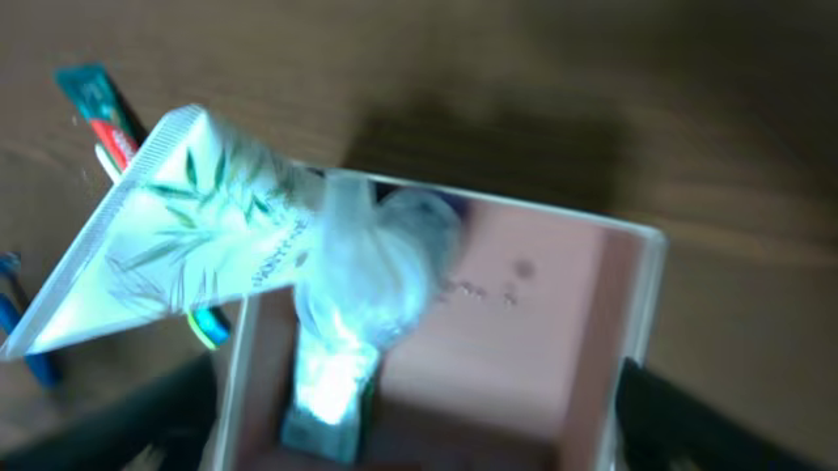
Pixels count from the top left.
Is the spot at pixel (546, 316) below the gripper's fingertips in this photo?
Nope
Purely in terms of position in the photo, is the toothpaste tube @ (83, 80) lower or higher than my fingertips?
Higher
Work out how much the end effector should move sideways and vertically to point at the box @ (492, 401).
2.0 inches right, 6.0 inches down
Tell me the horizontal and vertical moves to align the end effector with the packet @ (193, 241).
2.5 inches left, 0.7 inches up
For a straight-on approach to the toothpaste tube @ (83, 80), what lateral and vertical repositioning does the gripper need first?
10.4 inches left, 1.7 inches up
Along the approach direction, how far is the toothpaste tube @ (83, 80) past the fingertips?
10.9 inches
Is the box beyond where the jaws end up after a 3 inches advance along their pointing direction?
Yep
